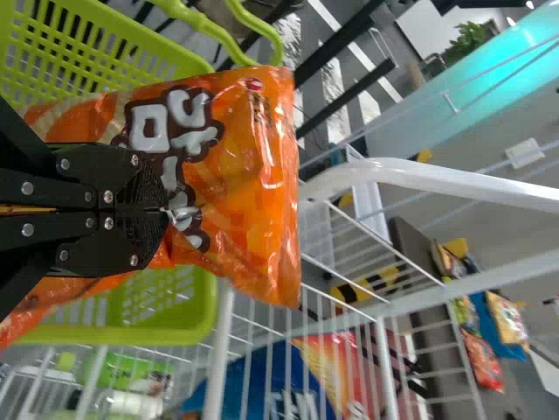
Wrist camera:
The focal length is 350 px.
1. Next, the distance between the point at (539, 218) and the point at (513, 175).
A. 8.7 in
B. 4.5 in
A.
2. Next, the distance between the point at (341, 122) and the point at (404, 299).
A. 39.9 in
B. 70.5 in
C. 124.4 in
C.
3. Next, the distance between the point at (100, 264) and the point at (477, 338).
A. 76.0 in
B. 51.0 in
B.
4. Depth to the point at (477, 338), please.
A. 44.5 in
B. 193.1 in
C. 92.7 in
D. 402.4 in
A.
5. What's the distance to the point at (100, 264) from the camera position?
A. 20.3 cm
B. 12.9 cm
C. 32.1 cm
B.
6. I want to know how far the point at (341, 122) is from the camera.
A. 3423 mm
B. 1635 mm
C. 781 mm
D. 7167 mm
A.
